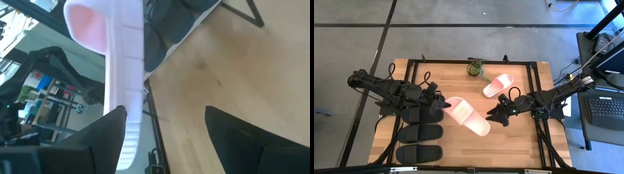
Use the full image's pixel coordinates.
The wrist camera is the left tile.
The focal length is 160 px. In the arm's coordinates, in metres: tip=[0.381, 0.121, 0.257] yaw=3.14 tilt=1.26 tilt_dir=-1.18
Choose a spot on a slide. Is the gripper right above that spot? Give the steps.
Slide: pixel (127, 63)
Going straight down, the gripper lands at: (294, 170)
Error right in the picture ≈ -0.009 m
Error up in the picture ≈ 0.036 m
Picture right, in the arm's axes = (cos(yaw), sin(yaw)) = (cos(3.14), sin(3.14)) = (-1.000, 0.002)
Picture up, in the arm's axes = (-sin(yaw), cos(yaw)) = (-0.002, -1.000)
Move = error right · picture right + error up · picture up = -0.009 · (-1.000, 0.002) + 0.036 · (-0.002, -1.000) = (0.009, -0.036) m
New position = tip + move = (0.381, 0.121) + (0.009, -0.036) = (0.390, 0.085) m
Distance to move = √(0.009² + (-0.036)²) = 0.037 m
Lined up (within 0.02 m)? 0.037 ≥ 0.02, so no
